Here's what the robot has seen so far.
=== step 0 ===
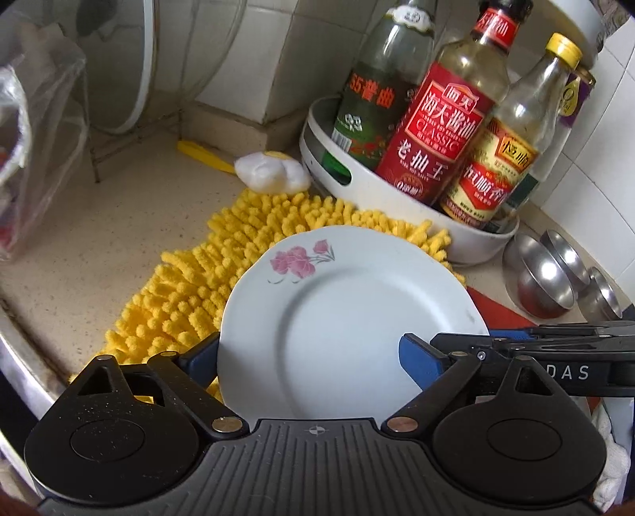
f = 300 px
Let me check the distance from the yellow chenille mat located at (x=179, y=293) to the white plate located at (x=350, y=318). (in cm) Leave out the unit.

9.7

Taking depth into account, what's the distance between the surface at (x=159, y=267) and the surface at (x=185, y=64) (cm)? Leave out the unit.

24.5

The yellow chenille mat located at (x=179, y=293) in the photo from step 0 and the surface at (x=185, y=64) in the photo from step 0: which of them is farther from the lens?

surface at (x=185, y=64) in the photo from step 0

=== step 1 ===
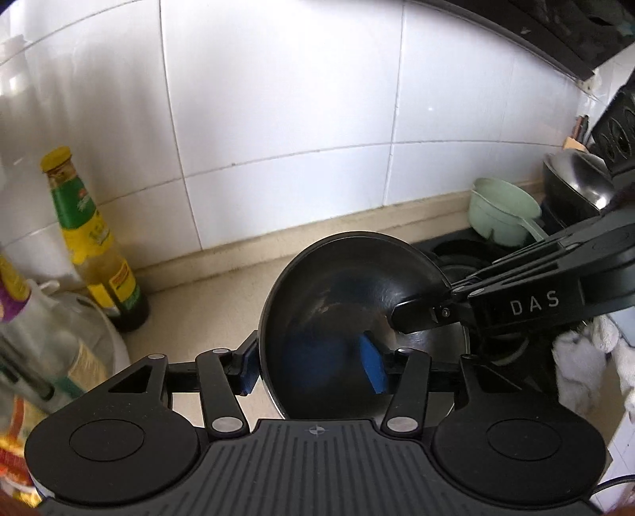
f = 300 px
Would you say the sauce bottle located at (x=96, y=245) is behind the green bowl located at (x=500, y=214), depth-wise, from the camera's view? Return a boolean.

false

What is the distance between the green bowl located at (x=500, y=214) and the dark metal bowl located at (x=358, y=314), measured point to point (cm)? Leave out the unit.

44.6

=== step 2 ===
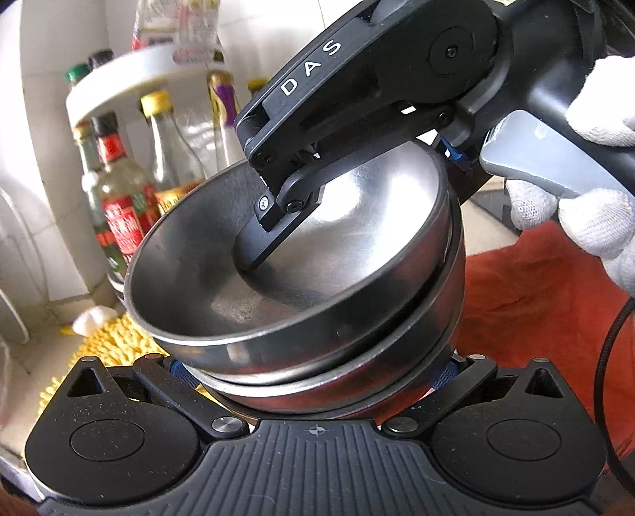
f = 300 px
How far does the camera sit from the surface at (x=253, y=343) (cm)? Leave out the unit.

6.7

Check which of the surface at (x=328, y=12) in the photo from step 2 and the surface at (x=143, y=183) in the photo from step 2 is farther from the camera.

surface at (x=328, y=12) in the photo from step 2

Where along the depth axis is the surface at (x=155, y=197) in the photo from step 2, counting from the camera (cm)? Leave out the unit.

32.4

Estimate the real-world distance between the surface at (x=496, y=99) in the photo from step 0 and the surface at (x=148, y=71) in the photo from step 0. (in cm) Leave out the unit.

25.6

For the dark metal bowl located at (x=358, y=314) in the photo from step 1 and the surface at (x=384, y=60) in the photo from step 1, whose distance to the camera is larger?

surface at (x=384, y=60) in the photo from step 1

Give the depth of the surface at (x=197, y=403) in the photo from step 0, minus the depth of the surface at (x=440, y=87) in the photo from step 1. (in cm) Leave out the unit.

-34.4

